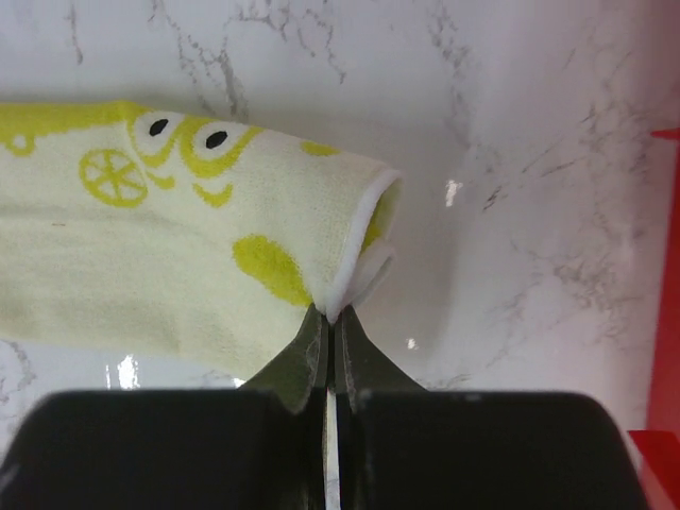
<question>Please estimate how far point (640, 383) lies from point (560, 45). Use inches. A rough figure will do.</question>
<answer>roughly 7 in</answer>
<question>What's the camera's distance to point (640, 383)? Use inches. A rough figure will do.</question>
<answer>roughly 8 in</answer>
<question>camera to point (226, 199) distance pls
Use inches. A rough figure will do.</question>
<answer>roughly 6 in</answer>
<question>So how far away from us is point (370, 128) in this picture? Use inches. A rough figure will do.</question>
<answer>roughly 7 in</answer>
